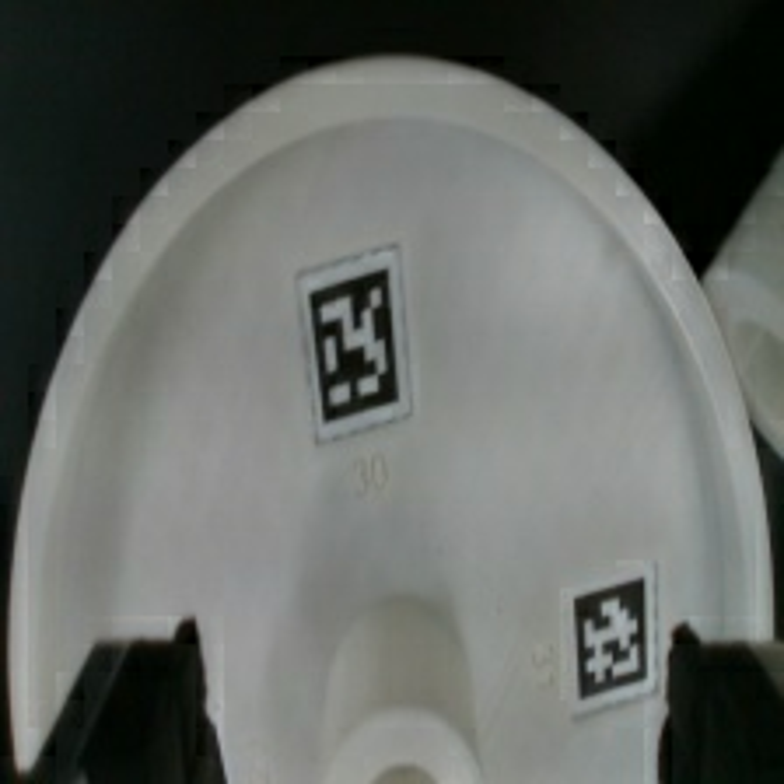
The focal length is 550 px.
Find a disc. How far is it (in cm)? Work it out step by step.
Location: (397, 386)
Endpoints: (43, 421), (743, 421)
Span in the image = 743 - 43 = 700 px
True span ≈ 16.5 cm
Distance from the camera = focal length × true span / span in the image = 550 × 16.5 / 700 = 13.0 cm
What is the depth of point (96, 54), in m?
0.129
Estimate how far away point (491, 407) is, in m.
0.143
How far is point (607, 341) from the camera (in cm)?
14.0
